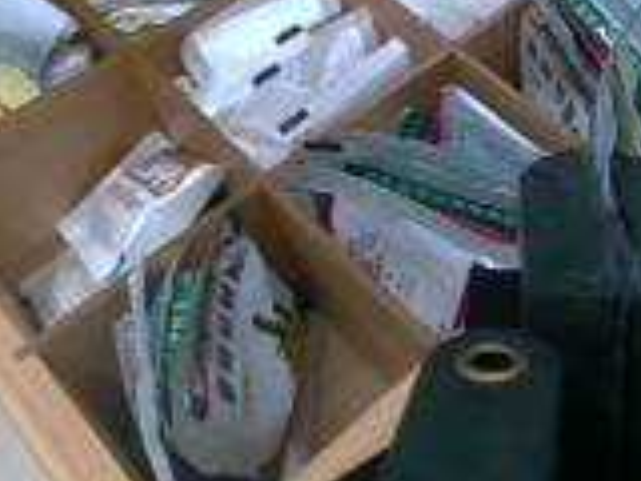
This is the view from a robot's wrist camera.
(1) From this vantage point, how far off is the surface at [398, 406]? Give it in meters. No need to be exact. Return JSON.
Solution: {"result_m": 0.20}
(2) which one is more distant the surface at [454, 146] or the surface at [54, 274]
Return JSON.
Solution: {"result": "surface at [54, 274]"}
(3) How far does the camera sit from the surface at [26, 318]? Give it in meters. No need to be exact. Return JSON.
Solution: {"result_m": 0.29}
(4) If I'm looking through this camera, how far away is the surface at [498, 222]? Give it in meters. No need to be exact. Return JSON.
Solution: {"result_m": 0.23}
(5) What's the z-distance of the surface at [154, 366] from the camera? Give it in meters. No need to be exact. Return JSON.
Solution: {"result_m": 0.21}
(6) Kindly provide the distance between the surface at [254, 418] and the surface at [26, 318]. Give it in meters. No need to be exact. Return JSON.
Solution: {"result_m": 0.09}
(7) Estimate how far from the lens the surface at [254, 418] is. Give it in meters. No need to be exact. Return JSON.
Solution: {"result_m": 0.23}
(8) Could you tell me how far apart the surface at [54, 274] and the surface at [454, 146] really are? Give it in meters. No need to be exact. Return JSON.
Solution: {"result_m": 0.13}
